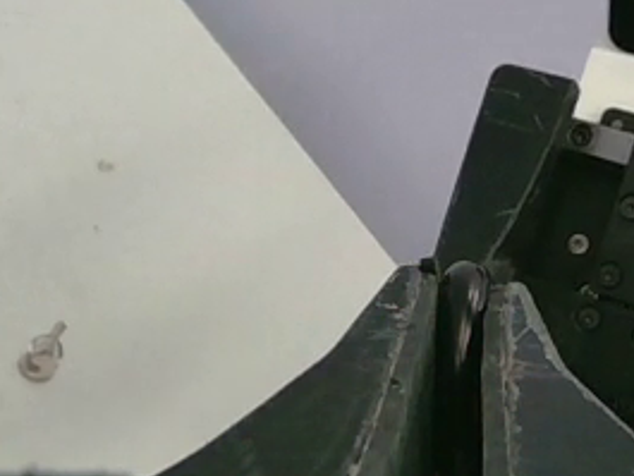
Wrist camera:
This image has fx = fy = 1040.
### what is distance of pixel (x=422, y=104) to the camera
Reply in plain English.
Depth: 855 millimetres.

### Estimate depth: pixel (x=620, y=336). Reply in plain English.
The camera is 238 millimetres from pixel (x=620, y=336).

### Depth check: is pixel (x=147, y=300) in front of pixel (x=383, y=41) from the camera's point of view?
yes

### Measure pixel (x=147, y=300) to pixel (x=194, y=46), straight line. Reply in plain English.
roughly 250 millimetres

